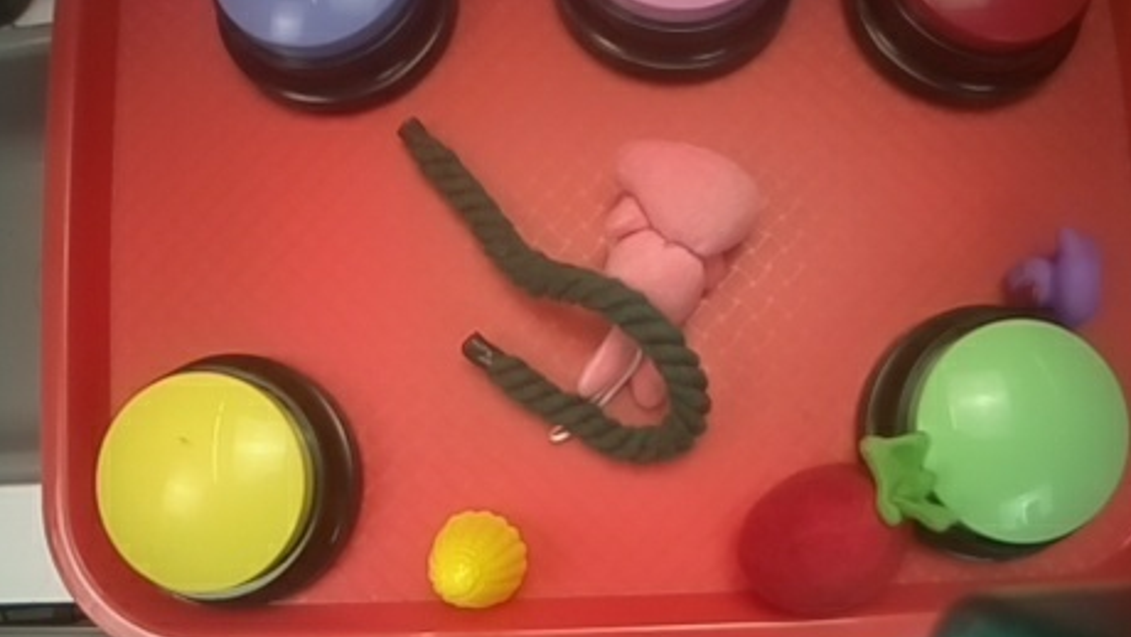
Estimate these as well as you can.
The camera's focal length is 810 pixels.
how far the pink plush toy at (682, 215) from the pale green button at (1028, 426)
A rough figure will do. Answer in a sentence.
They're about 130 mm apart.
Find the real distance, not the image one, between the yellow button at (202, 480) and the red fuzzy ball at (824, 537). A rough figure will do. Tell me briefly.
Best guess: 199 mm.
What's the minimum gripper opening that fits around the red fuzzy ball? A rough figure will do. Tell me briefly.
49 mm wide.
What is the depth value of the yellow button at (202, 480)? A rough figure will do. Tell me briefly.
Close to 252 mm.
